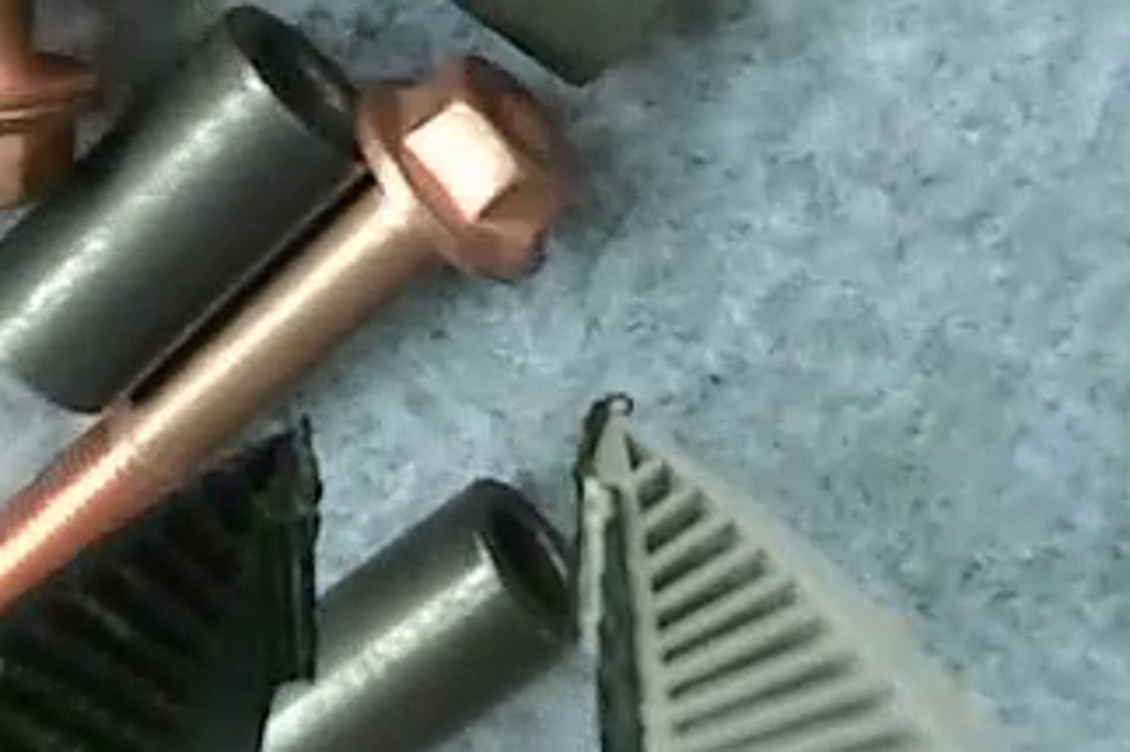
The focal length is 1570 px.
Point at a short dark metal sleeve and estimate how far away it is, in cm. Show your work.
Position in the image: (411, 648)
Edge pixels: (340, 579), (455, 733)
Apparent size = √((455 - 340)² + (733 - 579)²) = 192 px
Real size ≈ 1.7 cm
Distance from the camera = focal length · real size / apparent size = 1570 · 1.7 / 192 = 13.9 cm
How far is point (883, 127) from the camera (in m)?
0.135
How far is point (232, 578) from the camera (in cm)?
11.3
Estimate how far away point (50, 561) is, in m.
0.152
